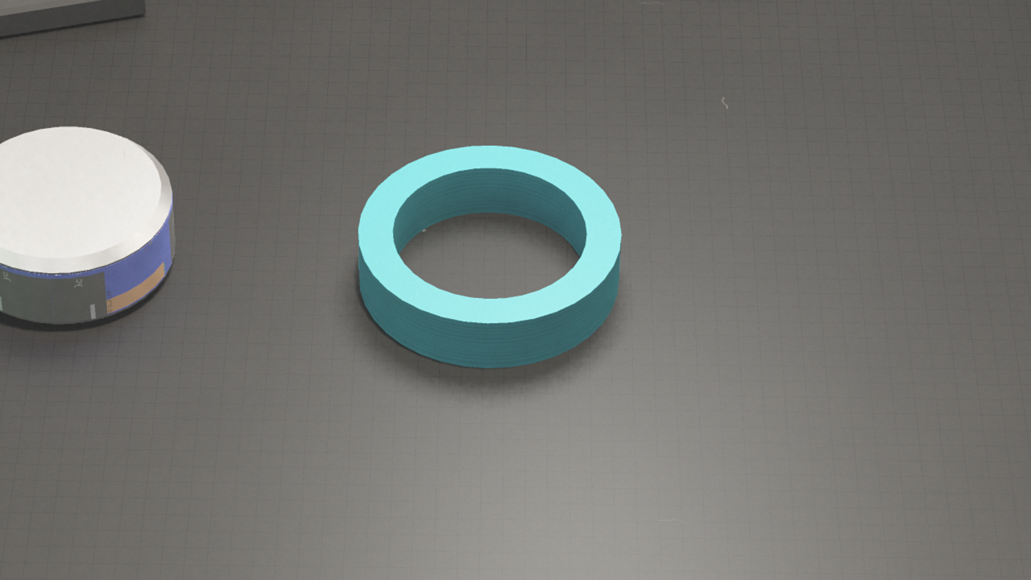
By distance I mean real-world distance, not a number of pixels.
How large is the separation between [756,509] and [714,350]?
85 mm

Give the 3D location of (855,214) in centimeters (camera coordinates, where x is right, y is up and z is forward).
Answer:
(13.7, 3.0, 149.4)

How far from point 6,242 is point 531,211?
21.2 centimetres

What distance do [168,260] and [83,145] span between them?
58 millimetres

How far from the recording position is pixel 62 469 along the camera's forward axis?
1.384m

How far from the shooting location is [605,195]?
146.4cm

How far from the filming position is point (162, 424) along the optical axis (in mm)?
1402

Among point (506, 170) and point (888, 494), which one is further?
point (506, 170)

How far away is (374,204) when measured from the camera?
145.8cm

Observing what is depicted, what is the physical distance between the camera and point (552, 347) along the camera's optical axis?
1.428 metres

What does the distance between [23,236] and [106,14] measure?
176 mm

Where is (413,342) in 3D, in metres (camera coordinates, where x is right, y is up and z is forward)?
(-0.039, -0.020, 1.430)

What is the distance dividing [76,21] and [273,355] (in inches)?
8.58

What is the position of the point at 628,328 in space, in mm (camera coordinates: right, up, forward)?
(44, -15, 1444)

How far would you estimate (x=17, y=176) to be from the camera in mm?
1450

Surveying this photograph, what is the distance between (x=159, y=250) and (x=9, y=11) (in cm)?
17.2

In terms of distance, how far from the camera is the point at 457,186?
147.9 cm

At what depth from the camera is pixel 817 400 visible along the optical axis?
4.648 feet

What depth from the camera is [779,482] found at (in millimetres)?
1385
